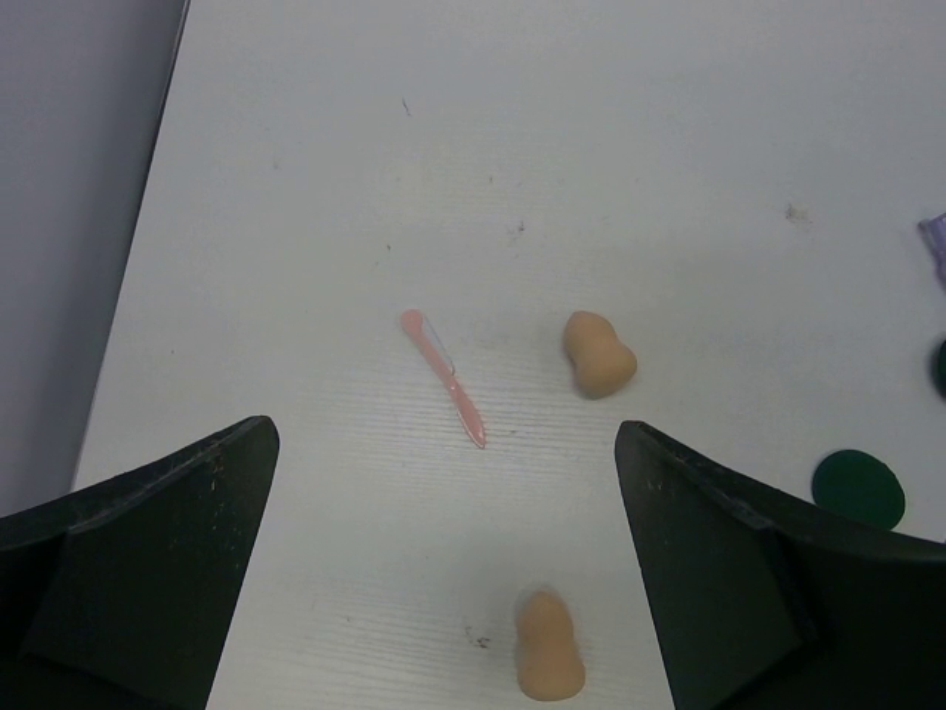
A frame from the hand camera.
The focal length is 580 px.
the dark green disc seen at (855, 487) camera distance = 35 cm.
required lateral move for the dark green disc seen at (855, 487) = Right.
